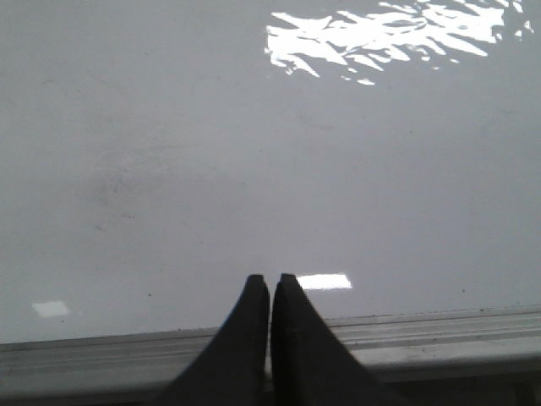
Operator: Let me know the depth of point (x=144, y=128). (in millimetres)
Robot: Around 205 millimetres.
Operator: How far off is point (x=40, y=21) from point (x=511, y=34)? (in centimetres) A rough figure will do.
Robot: Estimated: 24 centimetres.
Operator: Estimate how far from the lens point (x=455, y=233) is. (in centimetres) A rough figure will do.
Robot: Roughly 19 centimetres.
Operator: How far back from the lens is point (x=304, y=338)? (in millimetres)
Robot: It's about 82 millimetres away.
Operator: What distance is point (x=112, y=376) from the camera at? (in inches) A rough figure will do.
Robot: Around 7 inches.
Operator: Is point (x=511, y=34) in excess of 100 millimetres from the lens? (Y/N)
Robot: Y
